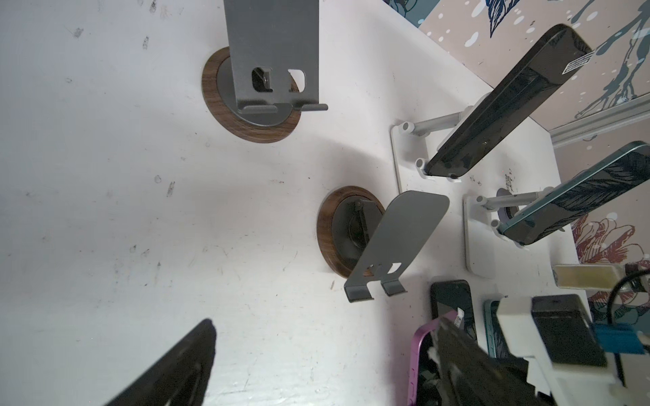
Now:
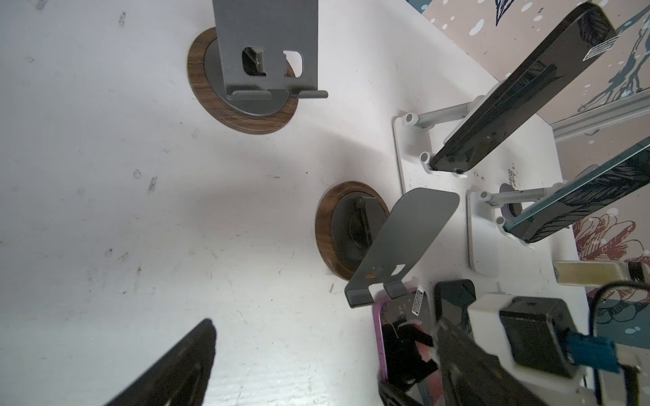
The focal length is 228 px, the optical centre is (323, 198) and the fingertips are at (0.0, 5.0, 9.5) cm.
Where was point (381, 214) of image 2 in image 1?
[378, 216]
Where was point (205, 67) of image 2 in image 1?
[218, 84]
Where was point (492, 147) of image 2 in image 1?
[485, 154]
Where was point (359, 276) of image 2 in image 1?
[357, 273]
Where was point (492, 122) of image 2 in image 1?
[485, 129]
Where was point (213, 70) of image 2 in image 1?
[226, 87]
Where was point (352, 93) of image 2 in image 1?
[351, 104]
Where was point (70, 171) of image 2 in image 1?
[100, 176]
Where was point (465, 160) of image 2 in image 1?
[462, 165]
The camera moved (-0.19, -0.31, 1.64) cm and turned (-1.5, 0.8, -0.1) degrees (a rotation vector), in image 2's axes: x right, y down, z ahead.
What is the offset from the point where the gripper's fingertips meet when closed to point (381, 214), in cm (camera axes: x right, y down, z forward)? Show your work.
In image 1: (378, 216)
Lens distortion: small
Without the rotation = (378, 216) rotated by (1.5, -0.8, 0.1) degrees = (375, 210)
Parallax in x = 375 - 381 = -6 px, too small to triangulate
Depth: about 21.7 cm
Right of the camera = (x - centre x) * depth / focal length = (381 - 323) * 21.7 / 228 = 5.5 cm
Down from the camera = (y - centre y) * depth / focal length = (214 - 198) * 21.7 / 228 = 1.5 cm
From the fingertips = (right, down, depth) - fingertips = (5.5, 1.5, 21.7) - (0.0, 5.0, 9.5) = (5.5, -3.5, 12.2) cm
Would closing now pinch that exact spot? no
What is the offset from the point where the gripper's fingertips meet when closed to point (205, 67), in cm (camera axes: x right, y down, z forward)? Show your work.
In image 1: (218, 84)
Lens distortion: small
Without the rotation = (218, 84) rotated by (1.5, -0.8, 0.1) degrees = (213, 75)
Parallax in x = 213 - 205 = 8 px, too small to triangulate
Depth: about 17.9 cm
Right of the camera: about -9.3 cm
Down from the camera: about -9.6 cm
From the fingertips = (right, down, depth) - fingertips = (-9.3, -9.6, 17.9) - (0.0, 5.0, 9.5) = (-9.3, -14.6, 8.4) cm
Would closing now pinch that exact spot? no
